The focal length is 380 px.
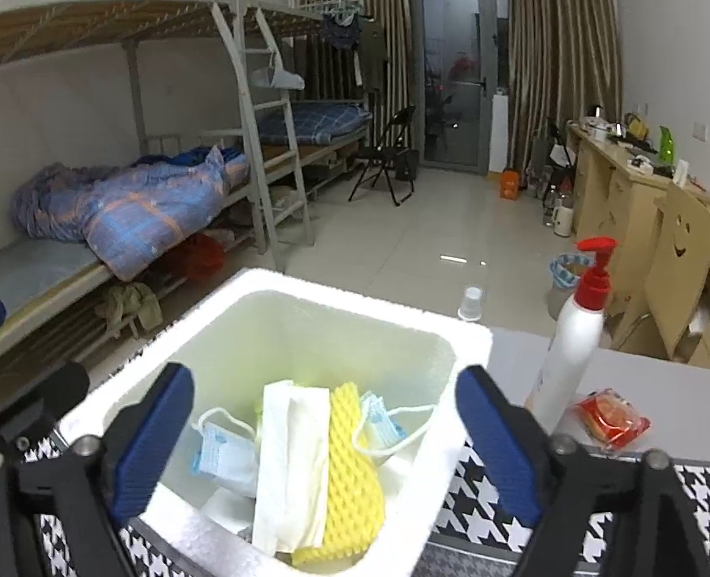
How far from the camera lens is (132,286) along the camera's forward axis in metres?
1.502

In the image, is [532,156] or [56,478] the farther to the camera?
[532,156]

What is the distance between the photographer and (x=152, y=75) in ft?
6.701

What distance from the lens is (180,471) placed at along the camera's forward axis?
0.669ft

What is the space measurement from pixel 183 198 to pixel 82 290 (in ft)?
1.789

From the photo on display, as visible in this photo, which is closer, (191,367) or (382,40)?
(191,367)

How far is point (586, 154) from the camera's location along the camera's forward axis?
2.079 m

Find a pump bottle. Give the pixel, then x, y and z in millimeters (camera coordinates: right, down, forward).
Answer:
(575, 343), at (166, 43, 245)

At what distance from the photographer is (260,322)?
0.251 metres

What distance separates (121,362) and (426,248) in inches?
70.19

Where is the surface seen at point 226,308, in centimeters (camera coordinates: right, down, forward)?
(-8.1, 1.3, 22.8)

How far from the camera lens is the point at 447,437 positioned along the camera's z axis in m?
0.149

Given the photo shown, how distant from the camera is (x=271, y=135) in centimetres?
289.8

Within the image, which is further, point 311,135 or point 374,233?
point 311,135

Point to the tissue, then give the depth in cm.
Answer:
(289, 462), 19.4 cm

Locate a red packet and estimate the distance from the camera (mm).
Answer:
(610, 417), 295 mm

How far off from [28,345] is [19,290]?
1.476 feet

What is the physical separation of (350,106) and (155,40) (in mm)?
1916

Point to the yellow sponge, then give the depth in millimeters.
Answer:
(347, 472), 191 millimeters

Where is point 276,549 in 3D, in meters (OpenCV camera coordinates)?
(-0.039, 0.145, 0.168)

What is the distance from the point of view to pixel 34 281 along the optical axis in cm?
104.9
